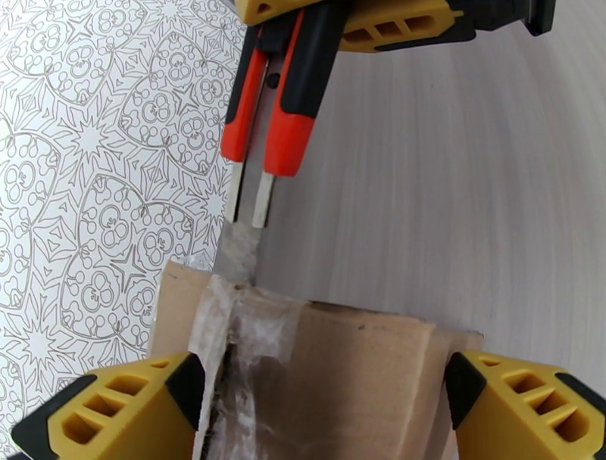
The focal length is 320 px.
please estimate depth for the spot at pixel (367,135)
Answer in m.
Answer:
0.321 m
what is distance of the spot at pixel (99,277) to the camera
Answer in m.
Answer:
0.291 m
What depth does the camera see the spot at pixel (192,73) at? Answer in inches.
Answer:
16.3 in
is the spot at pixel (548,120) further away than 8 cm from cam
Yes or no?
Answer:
yes
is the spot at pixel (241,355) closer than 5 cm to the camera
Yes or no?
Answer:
no
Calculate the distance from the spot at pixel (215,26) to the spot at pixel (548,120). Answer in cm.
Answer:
51.1 cm
